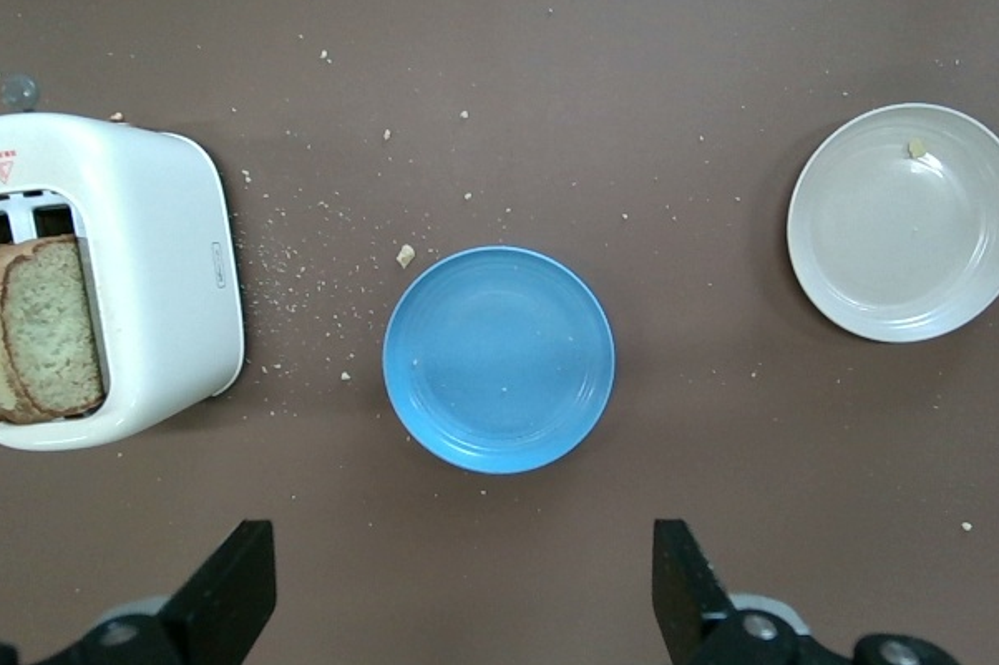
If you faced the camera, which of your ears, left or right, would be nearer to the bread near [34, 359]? right
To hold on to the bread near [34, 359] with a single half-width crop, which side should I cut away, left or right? right
